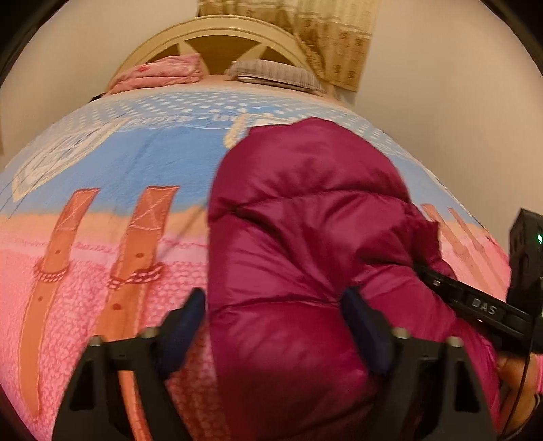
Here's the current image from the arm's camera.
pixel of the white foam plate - not visible
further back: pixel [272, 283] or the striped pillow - the striped pillow
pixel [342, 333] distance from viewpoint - 9.1 cm
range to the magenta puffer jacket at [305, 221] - 12.5 cm
